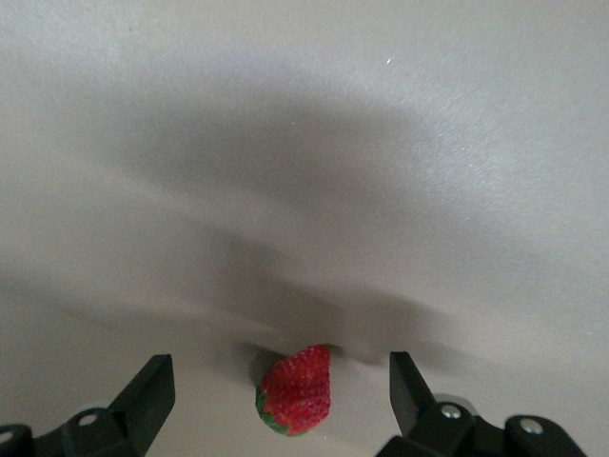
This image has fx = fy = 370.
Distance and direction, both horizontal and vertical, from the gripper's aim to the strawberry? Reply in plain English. Along its own axes, the gripper should go toward the strawberry by 0.2 inches right and 0.1 inches down.
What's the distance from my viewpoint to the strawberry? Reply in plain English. The strawberry appears at a camera distance of 5.8 inches.
